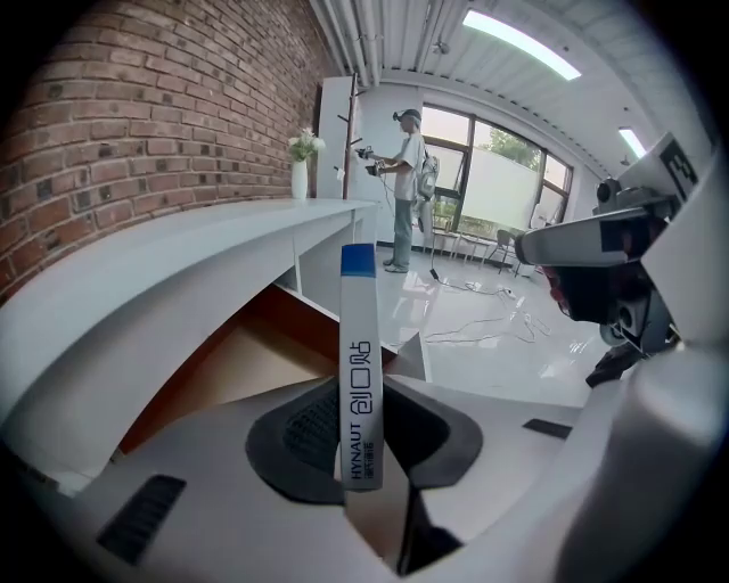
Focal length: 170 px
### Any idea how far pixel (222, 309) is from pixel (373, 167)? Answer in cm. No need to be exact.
175 cm

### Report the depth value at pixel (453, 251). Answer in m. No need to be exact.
2.60 m

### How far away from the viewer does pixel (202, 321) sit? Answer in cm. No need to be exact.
10 cm

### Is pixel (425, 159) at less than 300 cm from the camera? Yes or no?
yes

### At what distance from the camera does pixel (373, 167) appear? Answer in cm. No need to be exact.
138 cm

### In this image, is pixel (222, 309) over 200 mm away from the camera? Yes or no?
no

